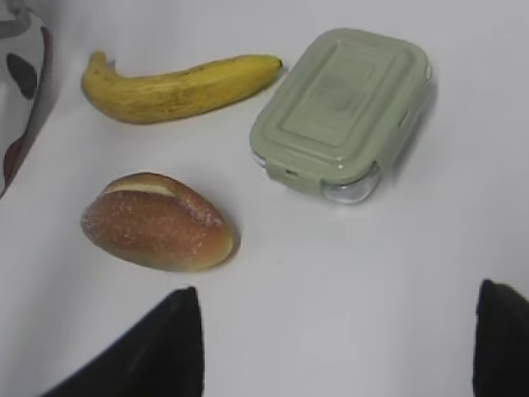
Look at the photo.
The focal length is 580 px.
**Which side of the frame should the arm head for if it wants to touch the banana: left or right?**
left

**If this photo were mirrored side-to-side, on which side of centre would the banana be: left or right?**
right

